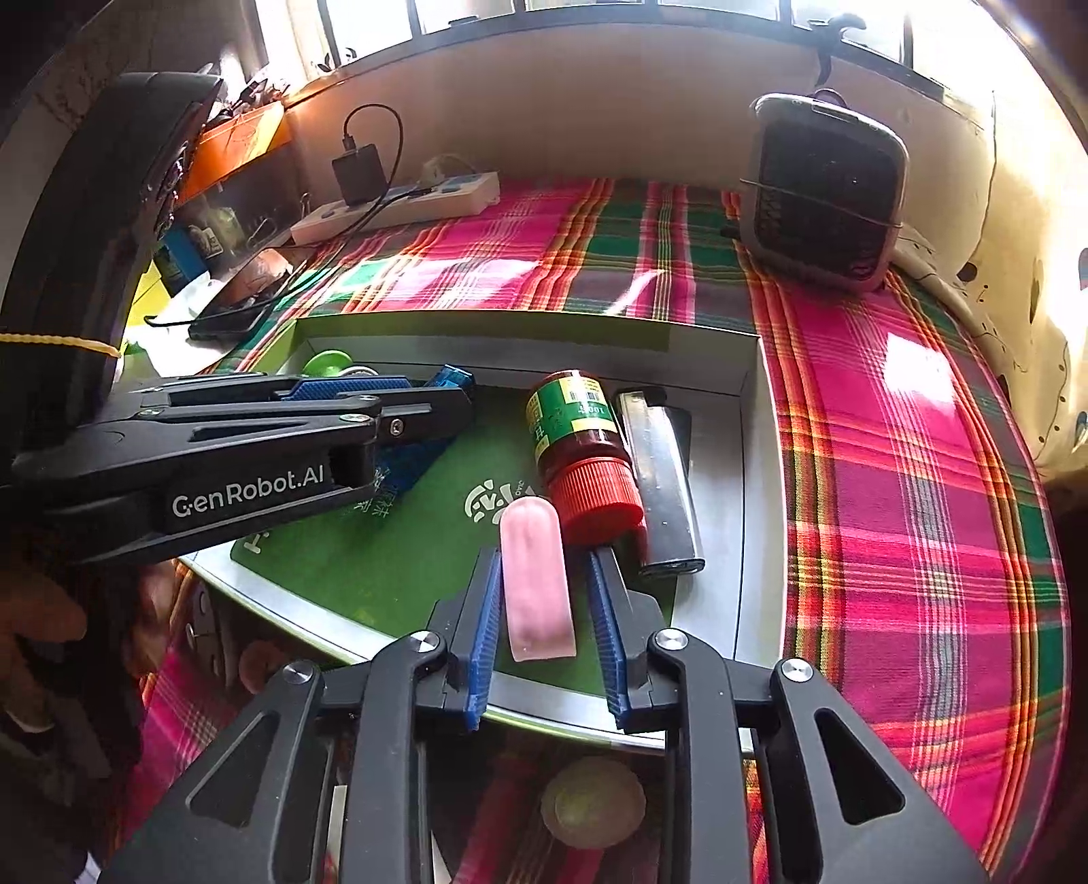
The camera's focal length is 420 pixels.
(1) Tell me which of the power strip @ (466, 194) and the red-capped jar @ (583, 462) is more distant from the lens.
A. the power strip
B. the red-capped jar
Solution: A
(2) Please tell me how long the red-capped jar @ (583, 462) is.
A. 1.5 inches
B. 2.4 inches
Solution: B
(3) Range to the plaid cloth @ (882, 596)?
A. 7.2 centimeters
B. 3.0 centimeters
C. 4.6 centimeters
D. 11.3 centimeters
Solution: D
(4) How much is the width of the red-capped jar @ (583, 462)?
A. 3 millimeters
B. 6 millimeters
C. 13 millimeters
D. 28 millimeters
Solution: D
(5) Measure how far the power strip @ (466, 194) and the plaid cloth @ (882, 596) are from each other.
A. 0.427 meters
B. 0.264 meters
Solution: A
